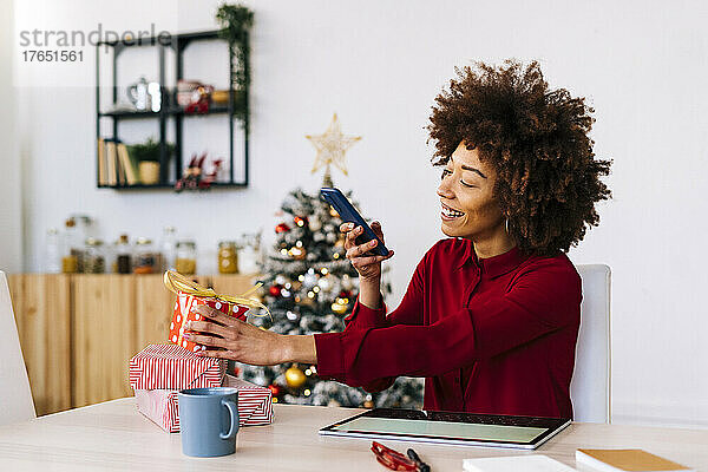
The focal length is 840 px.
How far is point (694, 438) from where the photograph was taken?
4.15 feet

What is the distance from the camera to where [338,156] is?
3986mm

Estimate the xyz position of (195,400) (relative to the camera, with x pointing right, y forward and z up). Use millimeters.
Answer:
(-216, 1143, -224)

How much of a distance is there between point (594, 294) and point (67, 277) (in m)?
3.07

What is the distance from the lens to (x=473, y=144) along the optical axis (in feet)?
5.65

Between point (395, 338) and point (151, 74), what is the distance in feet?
10.6

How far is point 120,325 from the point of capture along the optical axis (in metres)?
4.01

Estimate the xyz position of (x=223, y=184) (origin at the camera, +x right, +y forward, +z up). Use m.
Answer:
(-0.63, 4.06, 0.25)

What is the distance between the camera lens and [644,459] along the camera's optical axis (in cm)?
108

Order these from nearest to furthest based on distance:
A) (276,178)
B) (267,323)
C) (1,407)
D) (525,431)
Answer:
1. (525,431)
2. (1,407)
3. (267,323)
4. (276,178)

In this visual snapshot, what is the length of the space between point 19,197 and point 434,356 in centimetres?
366

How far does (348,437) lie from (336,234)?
2.03m

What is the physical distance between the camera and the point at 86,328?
13.4 feet

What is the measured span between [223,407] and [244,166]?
3.05 meters

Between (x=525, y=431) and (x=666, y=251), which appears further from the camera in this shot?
(x=666, y=251)

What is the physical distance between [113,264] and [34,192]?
0.70 metres

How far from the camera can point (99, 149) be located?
432 centimetres

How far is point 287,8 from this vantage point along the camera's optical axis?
4.07 metres

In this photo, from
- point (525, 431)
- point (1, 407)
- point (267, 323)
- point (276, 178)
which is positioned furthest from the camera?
point (276, 178)

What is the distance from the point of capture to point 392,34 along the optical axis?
3.91 m

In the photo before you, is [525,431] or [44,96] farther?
[44,96]

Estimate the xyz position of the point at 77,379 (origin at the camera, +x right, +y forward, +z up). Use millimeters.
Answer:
(-1368, 4145, -709)

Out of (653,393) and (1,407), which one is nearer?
(1,407)
